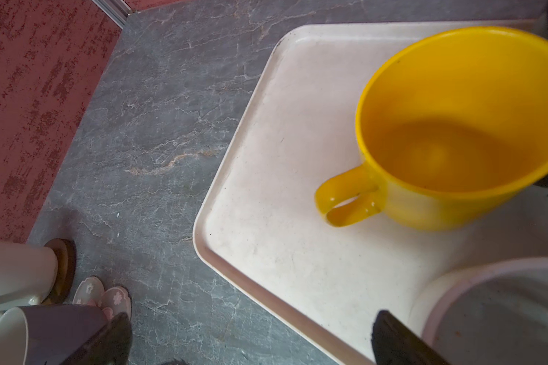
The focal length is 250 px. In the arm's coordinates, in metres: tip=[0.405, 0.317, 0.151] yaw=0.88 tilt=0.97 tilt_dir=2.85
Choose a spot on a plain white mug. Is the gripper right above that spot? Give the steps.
Plain white mug: pixel (8, 272)
Going straight down, the gripper lands at: (325, 310)
Gap right in the image ≈ -0.383 m
Gap up in the image ≈ 0.041 m
Image right, in the arm's axes = (cos(yaw), sin(yaw)) = (cos(0.88), sin(0.88)) = (0.637, 0.771)
Image up, in the arm's axes = (-sin(yaw), cos(yaw)) = (-0.771, 0.637)
Move = gap right · image right + gap up · image up = -0.383 · (0.637, 0.771) + 0.041 · (-0.771, 0.637) = (-0.276, -0.269) m
Target = tip + move = (0.405, 0.317) + (-0.276, -0.269) = (0.129, 0.048) m
Distance to move = √((-0.276)² + (-0.269)²) = 0.385 m
Lined up (within 0.02 m)? 0.385 ≥ 0.02, so no
